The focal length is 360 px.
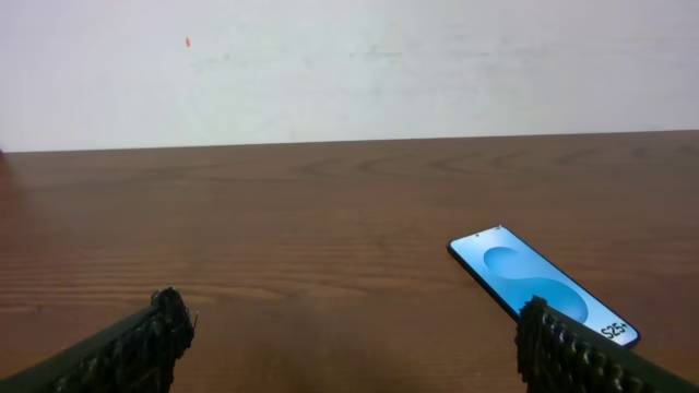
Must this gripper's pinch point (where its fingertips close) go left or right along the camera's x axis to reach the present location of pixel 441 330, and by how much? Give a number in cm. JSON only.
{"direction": "right", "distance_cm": 7.3}

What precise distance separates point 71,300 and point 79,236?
0.11 m

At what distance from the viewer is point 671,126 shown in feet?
2.06

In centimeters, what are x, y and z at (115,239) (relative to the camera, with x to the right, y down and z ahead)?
(-26.3, 4.7, 39.0)

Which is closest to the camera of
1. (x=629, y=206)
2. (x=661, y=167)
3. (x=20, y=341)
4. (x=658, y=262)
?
(x=20, y=341)

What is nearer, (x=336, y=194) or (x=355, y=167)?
(x=336, y=194)

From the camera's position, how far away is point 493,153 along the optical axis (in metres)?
0.56

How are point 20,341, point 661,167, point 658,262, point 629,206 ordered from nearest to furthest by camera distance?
point 20,341, point 658,262, point 629,206, point 661,167

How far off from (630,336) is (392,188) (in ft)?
0.94

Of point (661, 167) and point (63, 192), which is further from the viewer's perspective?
point (661, 167)

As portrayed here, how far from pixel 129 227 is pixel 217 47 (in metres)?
0.28

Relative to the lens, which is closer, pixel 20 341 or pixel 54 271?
pixel 20 341

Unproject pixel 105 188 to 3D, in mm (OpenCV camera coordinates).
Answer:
(-342, -12, 486)

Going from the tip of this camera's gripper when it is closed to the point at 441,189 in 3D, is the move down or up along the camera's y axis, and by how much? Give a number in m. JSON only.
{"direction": "up", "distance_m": 0.044}

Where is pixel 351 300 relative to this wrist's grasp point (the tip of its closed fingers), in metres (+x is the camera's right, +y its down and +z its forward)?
(0.000, 0.058, 0.218)

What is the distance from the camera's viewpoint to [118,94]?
1.780 feet

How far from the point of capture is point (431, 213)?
16.73 inches

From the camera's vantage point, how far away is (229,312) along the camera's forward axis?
30.2 centimetres

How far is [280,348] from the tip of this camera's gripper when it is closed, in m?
0.20

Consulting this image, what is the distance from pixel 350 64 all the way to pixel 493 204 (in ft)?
0.97

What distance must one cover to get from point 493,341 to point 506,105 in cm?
43.7

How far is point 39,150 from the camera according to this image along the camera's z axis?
58.0cm

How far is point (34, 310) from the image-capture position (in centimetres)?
30.6

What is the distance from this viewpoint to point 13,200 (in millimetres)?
461

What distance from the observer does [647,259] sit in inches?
13.81

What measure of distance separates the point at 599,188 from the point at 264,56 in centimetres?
50.4

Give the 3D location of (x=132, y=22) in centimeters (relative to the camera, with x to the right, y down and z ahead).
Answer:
(-30.9, -24.6, 49.3)
